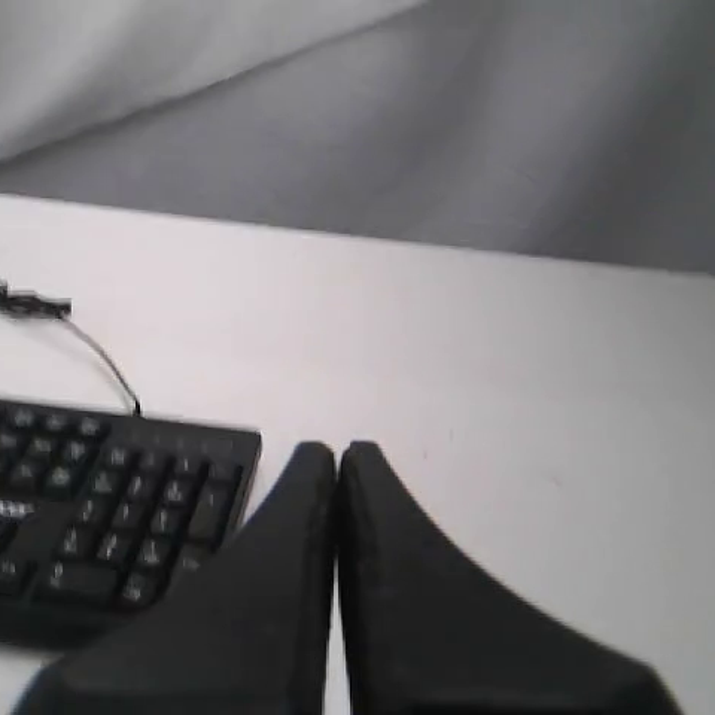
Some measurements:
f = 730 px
L/R of the keyboard at x=14, y=522 w.r.t. gripper	Left
the keyboard at x=14, y=522 along-axis offset from the gripper tips	210 mm
